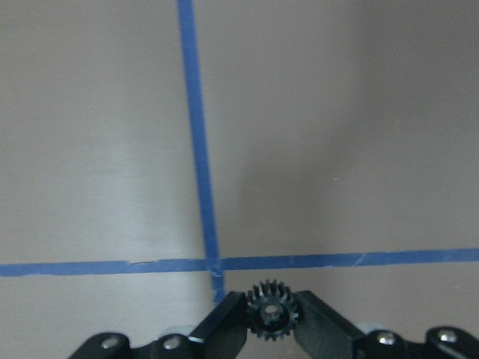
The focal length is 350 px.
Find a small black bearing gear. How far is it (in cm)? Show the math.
Pixel: (265, 301)
Endpoints: (266, 280), (276, 337)
Apparent size = sqrt((276 - 266)^2 + (337 - 280)^2) = 58 px
Actual size: about 2.5 cm
Depth = focal length * actual size / apparent size = 350 * 2.5 / 58 = 15.1 cm
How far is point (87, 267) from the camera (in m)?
0.258
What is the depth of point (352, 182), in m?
0.237
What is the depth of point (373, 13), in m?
0.216
